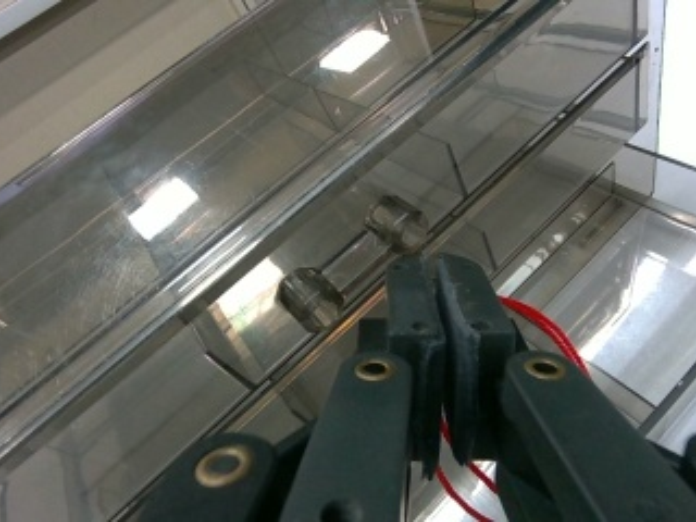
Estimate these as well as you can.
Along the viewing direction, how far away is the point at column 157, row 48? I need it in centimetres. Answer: About 112.7 centimetres.
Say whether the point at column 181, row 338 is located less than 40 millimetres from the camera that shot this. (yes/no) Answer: No.
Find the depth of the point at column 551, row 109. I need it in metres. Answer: That's 0.125 metres.
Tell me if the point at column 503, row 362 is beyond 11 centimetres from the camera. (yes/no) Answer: No.
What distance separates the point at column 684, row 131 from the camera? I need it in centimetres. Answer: 19.6 centimetres.
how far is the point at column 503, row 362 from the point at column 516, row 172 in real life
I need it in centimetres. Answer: 7.4 centimetres
